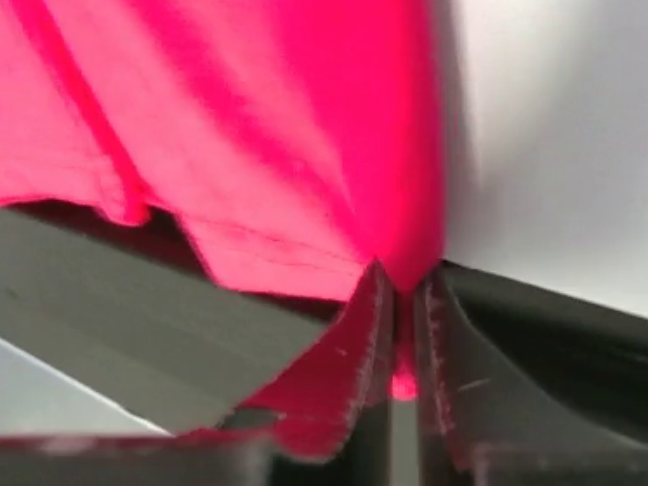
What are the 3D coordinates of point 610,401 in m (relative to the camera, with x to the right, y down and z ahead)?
(0.062, 0.034, 0.142)

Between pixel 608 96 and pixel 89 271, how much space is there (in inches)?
7.85

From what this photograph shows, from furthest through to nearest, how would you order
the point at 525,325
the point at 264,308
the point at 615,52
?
the point at 264,308, the point at 525,325, the point at 615,52

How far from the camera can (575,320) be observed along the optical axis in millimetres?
140

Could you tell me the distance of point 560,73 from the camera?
0.383 ft

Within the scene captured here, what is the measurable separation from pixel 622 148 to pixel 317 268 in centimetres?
8.6

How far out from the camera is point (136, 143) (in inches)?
7.75

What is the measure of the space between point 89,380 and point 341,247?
189 mm

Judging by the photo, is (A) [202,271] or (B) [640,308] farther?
(A) [202,271]

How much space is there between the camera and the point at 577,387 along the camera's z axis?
5.71 inches

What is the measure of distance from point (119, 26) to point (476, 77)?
0.095 metres

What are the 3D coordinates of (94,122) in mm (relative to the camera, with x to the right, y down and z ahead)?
(-65, -35, 205)

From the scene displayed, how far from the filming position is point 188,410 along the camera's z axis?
10.58 inches

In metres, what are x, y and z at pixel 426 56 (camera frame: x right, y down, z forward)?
(0.020, -0.037, 0.132)

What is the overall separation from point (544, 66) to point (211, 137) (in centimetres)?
8.9

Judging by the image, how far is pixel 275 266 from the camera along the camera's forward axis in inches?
7.42

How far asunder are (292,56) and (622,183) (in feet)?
0.237

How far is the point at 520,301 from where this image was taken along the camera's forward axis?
14.6cm

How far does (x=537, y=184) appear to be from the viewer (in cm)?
13.1

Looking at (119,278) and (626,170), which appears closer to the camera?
(626,170)

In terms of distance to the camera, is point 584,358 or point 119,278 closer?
point 584,358

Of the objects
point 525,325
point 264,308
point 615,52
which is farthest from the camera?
point 264,308

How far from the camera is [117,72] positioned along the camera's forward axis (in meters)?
0.186
